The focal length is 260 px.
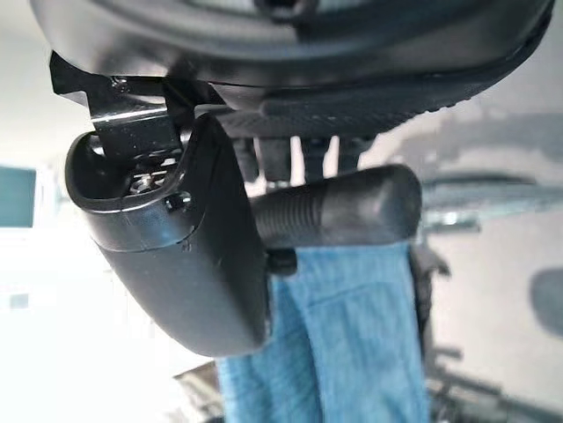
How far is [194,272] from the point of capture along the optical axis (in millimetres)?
73

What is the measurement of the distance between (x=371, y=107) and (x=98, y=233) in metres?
0.078

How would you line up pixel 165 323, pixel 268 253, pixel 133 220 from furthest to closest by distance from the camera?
pixel 268 253 → pixel 165 323 → pixel 133 220

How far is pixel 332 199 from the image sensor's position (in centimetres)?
10.1

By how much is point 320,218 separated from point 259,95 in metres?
0.053

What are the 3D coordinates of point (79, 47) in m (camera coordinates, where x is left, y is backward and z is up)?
(0.041, -0.053, 0.035)

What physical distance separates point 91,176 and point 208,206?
30 mm

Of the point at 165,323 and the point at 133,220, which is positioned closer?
the point at 133,220

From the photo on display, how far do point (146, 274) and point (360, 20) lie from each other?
3.00 inches

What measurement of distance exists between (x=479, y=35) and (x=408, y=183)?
0.155ft

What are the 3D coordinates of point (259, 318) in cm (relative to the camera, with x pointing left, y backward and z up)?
(0.8, -10.0, -3.7)

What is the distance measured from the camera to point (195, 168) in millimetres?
66

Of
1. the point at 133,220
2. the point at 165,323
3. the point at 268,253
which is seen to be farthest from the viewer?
the point at 268,253

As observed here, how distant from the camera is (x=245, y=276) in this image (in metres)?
0.088

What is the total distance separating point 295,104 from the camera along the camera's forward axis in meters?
0.070

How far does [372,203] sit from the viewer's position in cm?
9.0

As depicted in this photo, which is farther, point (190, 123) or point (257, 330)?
point (257, 330)

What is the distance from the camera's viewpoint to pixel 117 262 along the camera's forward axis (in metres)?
0.070

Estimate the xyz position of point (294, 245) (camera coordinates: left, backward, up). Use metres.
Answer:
(-0.006, -0.122, -0.011)

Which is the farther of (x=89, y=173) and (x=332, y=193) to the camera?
(x=332, y=193)

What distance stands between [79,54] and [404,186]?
0.093 m

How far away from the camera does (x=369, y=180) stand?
0.302 ft

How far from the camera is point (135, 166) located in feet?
0.226
